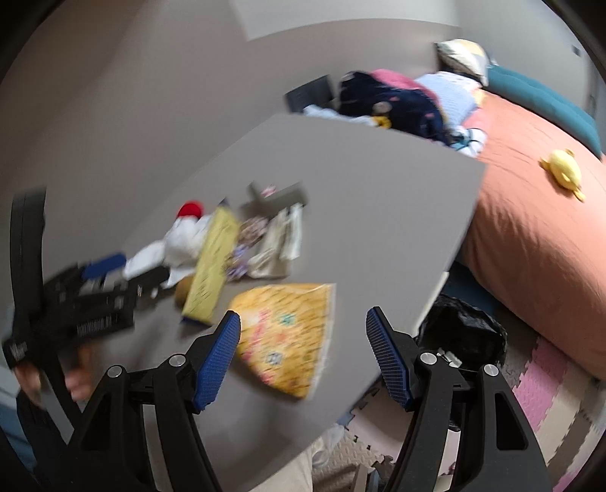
Estimate how far from the lens the spot at (147,144) is. Give it in meters. -> 0.343
Estimate the camera's range to the spot at (484,246). Give it in meters. -> 0.624
how far away is the spot at (443,149) from the camera in this shot
Give it in meters. -> 0.295
Which is at a greater distance from the camera, the spot at (392,308) or the spot at (407,72)? -> spot at (407,72)
How far does the camera sit from the spot at (201,275)? Give it in meters. -> 0.223
